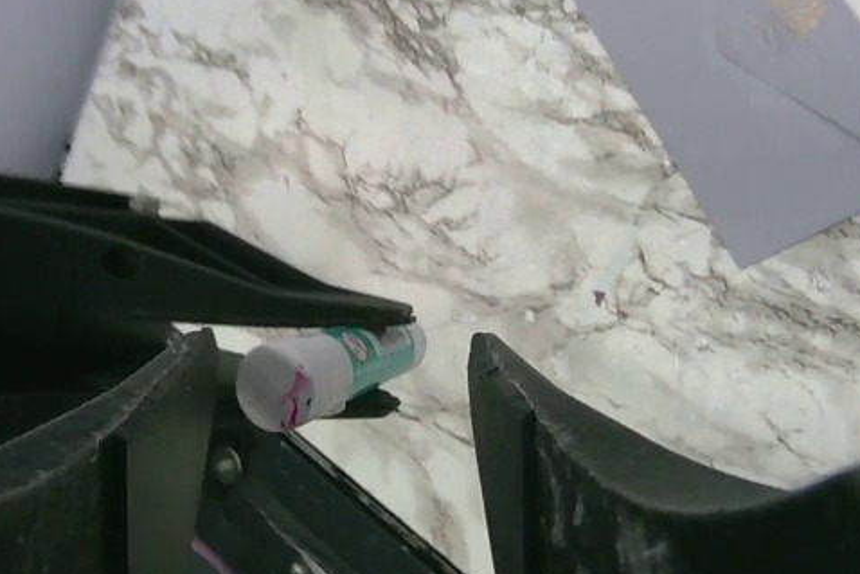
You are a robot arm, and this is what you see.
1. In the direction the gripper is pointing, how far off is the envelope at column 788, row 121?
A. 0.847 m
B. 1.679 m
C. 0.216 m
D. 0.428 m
C. 0.216 m
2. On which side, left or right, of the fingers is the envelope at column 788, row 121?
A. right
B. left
A. right
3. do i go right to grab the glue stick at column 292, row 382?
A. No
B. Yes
A. No
